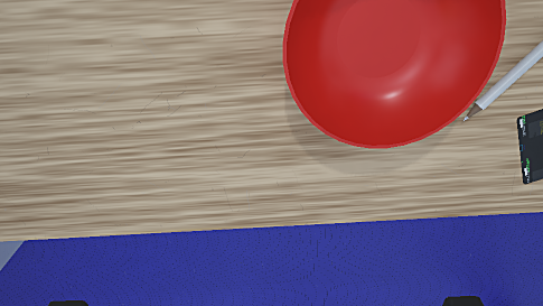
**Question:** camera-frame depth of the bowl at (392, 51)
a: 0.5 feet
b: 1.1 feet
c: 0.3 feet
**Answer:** b

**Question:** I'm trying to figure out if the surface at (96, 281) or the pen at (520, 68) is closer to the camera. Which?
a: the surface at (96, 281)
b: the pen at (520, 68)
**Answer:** b

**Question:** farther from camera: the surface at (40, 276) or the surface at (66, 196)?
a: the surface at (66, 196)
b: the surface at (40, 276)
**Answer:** b

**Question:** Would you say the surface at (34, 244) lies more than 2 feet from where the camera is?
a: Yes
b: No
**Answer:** a

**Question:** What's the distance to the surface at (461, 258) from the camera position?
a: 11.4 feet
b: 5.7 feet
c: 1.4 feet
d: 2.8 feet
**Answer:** b

